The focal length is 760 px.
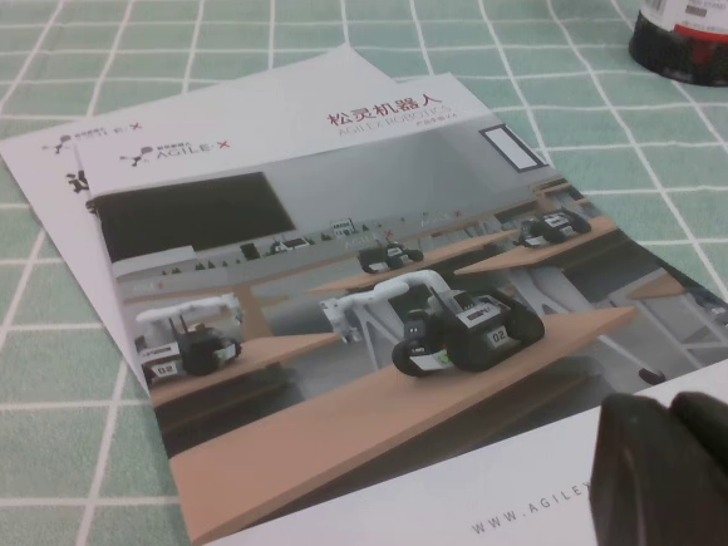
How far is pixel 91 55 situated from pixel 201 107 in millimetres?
110

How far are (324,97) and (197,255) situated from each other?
16.2 centimetres

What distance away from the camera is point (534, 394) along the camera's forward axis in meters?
0.280

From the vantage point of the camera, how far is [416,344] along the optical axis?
0.984ft

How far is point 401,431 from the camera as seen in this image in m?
0.268

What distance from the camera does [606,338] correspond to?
30.1cm

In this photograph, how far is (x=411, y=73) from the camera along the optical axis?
0.490m

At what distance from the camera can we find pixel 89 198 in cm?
38.2

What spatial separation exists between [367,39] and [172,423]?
34.3 cm

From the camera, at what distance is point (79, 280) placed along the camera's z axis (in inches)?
13.21

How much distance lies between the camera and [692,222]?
0.365 metres

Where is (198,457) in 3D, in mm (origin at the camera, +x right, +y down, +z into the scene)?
(-56, 62, 259)

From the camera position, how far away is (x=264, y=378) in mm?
287

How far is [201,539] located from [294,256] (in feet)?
0.464

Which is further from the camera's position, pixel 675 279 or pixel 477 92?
pixel 477 92

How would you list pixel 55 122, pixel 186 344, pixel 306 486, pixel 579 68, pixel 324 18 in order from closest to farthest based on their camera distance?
1. pixel 306 486
2. pixel 186 344
3. pixel 55 122
4. pixel 579 68
5. pixel 324 18

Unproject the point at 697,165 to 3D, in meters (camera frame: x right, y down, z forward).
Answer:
(0.177, -0.057, 0.406)

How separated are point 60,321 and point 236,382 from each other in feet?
0.279

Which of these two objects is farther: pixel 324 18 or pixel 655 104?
pixel 324 18

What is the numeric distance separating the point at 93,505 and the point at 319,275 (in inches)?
5.15

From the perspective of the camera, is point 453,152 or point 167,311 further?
point 453,152

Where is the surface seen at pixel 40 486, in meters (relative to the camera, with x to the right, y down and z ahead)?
(-0.107, 0.071, 0.256)

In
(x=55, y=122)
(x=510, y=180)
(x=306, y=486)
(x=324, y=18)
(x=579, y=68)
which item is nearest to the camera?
(x=306, y=486)
